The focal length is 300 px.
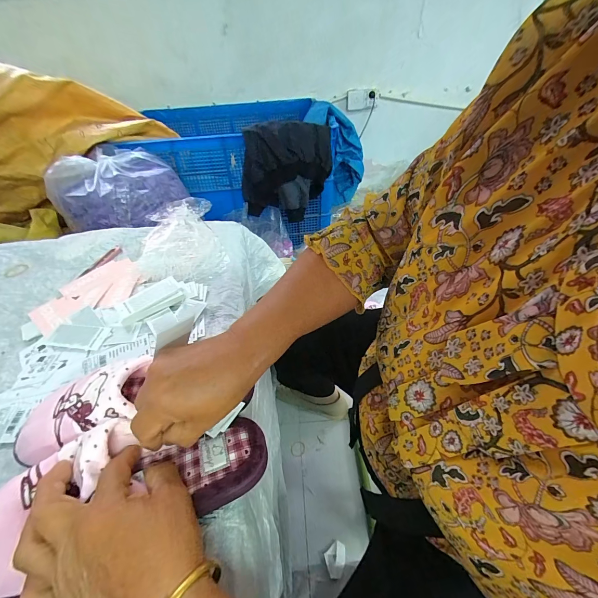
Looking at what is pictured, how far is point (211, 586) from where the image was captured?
0.188m

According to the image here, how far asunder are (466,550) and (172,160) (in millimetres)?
1270

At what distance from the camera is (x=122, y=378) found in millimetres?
293

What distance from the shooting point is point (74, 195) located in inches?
35.27

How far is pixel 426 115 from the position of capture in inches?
66.51

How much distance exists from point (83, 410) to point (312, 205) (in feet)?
3.974

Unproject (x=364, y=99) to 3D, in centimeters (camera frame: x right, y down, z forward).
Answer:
(35.3, -107.4, 158.8)

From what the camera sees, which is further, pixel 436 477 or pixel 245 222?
pixel 245 222

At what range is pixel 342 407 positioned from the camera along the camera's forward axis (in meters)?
0.845

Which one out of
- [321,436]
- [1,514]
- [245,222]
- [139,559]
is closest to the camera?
[139,559]

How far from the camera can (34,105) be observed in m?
0.912

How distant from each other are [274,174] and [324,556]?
116.5cm

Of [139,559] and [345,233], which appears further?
[345,233]

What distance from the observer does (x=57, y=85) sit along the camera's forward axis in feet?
2.927

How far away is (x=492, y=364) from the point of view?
0.178 metres

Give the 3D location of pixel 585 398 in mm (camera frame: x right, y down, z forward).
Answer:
(127, 44, 131)

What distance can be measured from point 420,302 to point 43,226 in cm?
125.7

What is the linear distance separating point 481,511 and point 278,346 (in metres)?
0.181

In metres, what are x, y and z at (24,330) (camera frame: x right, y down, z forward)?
(-0.418, 0.048, 0.449)

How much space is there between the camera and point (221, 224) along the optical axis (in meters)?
0.648

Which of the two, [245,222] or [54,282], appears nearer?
[54,282]

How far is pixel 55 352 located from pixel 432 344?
48.4 centimetres

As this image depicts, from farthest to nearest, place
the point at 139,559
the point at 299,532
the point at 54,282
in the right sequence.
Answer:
the point at 299,532
the point at 54,282
the point at 139,559
